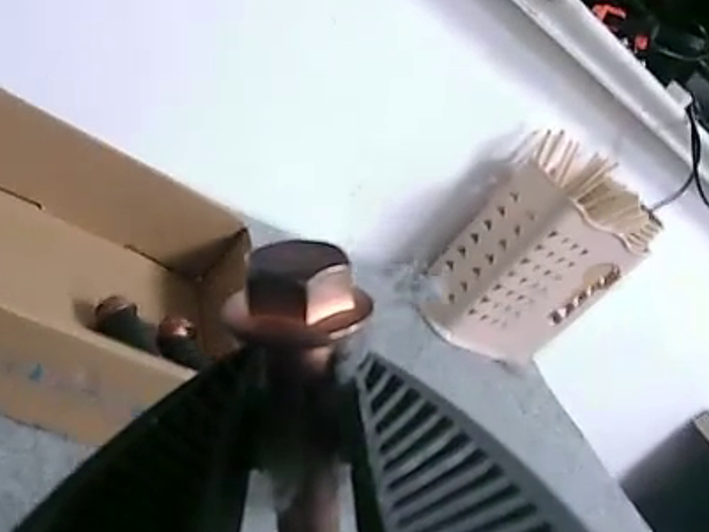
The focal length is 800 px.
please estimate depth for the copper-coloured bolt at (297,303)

From where the picture was taken, the copper-coloured bolt at (297,303) is about 0.113 meters away.

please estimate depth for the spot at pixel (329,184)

From where the picture was taken, the spot at pixel (329,184) is about 0.621 meters away.

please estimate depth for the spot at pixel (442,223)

From where the picture was taken, the spot at pixel (442,223) is about 0.711 meters away.

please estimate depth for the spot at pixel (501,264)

From where the picture was taken, the spot at pixel (501,264) is about 0.679 meters away.

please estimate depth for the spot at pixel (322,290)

From where the picture was taken, the spot at pixel (322,290) is about 0.114 meters away.

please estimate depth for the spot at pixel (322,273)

From where the picture was taken, the spot at pixel (322,273) is about 0.114 meters away.

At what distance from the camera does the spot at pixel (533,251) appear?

The camera is separated from the spot at pixel (533,251) by 0.671 meters.

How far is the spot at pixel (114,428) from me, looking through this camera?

The estimated depth of the spot at pixel (114,428) from the camera is 0.316 meters.

